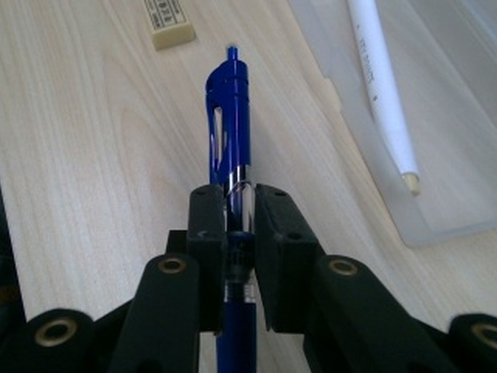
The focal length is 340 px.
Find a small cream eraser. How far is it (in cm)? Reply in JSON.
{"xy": [173, 28], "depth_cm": 18.0}
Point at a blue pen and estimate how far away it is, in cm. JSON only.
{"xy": [227, 83], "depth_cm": 10.4}
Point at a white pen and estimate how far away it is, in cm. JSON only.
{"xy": [371, 44], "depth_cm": 16.7}
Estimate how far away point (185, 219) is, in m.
0.149
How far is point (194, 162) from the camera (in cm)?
16.0
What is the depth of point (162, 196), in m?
0.154
